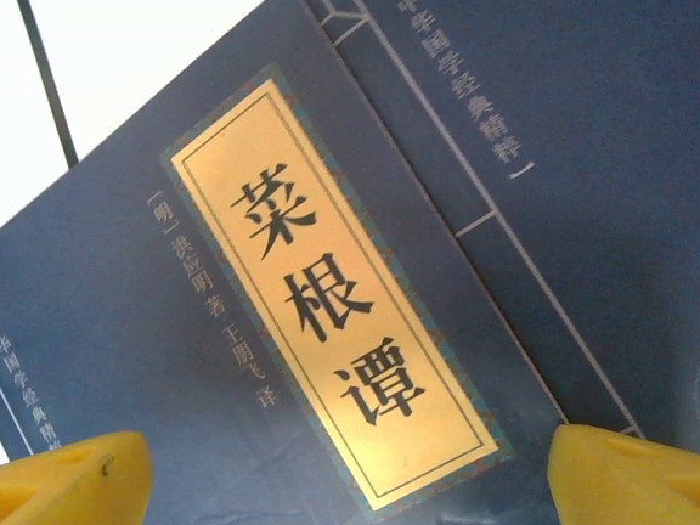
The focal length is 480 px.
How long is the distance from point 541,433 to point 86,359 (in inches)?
4.31

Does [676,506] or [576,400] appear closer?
[676,506]

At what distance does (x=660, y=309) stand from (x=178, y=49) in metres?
0.125

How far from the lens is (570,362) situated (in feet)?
0.311

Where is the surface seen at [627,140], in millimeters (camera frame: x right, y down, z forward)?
(52, -23, 92)

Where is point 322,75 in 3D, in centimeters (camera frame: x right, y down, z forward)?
(-0.6, -4.0, 10.5)

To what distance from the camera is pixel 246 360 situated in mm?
109

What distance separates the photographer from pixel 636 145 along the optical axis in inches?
3.59

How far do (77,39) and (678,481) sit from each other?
0.164m

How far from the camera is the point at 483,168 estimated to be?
99 mm

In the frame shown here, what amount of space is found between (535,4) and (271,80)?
0.056 metres

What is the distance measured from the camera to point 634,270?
0.304 feet

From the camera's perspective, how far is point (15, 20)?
5.28 inches

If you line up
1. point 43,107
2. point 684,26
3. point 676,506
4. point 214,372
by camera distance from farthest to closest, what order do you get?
point 43,107 > point 214,372 > point 684,26 > point 676,506

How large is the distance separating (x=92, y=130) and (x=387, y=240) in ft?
0.288

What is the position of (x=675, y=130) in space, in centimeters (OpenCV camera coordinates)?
(6.0, -2.4, 9.0)

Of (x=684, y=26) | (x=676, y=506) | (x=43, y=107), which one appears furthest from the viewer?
(x=43, y=107)

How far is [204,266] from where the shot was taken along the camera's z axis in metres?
0.112

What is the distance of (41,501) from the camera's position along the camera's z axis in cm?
6.3

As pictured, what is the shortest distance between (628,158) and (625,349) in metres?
0.036

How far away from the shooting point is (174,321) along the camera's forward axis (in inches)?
4.48

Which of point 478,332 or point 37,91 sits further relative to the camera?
point 37,91

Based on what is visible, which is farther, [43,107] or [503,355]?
[43,107]
